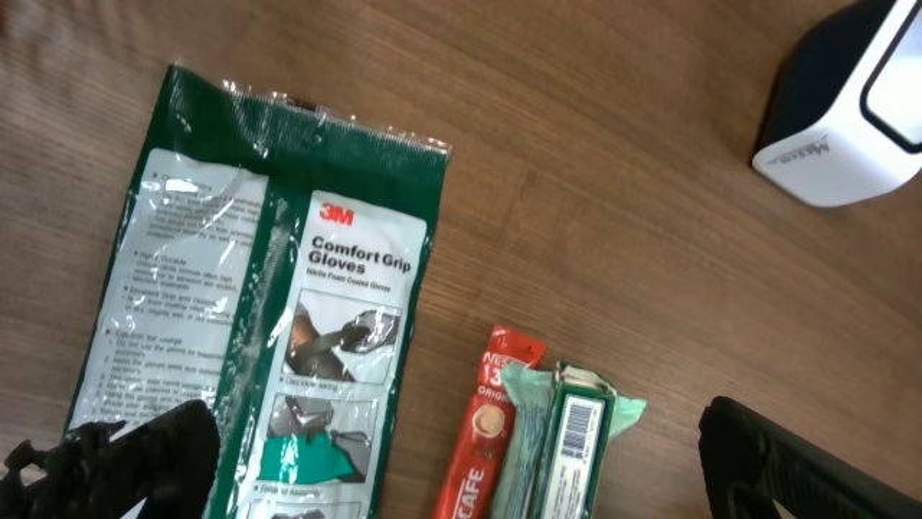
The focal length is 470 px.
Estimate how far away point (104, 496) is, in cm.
6.5
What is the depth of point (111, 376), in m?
0.191
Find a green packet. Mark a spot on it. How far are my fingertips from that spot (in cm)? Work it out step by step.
Where the fingertips would meet: pixel (456, 426), depth ≈ 9.5 cm
Green packet: pixel (274, 245), depth ≈ 21.4 cm
Forward = object depth - fingertip depth = 21.4 - 9.5 = 11.9 cm
Right of the fingertips ≈ -8.5 cm
Down from the fingertips ≈ -4.1 cm
Straight-line distance = √(forward² + right² + down²) = √(11.9² + (-8.5)² + (-4.1)²) = 15.2 cm
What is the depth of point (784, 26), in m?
0.359
